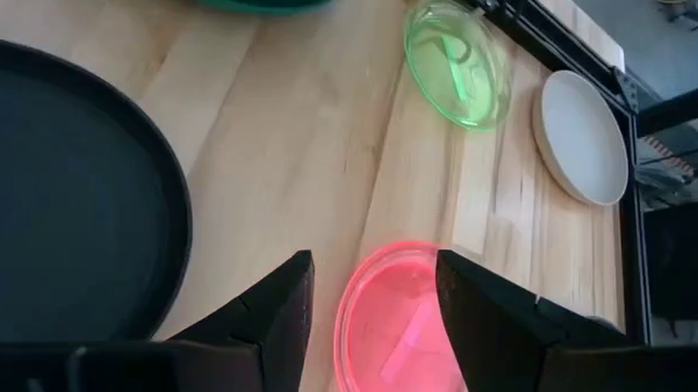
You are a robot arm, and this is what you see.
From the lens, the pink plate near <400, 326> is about thirty centimetres away.
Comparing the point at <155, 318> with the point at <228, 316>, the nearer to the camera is the point at <228, 316>.
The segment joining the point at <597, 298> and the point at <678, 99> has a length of two hundred eight centimetres.
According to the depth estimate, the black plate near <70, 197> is twenty centimetres from the camera.
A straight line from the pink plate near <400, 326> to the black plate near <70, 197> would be twenty-four centimetres long.
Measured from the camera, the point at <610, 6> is two hundred eighty-eight centimetres away.
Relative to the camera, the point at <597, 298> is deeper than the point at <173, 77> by nineteen centimetres.
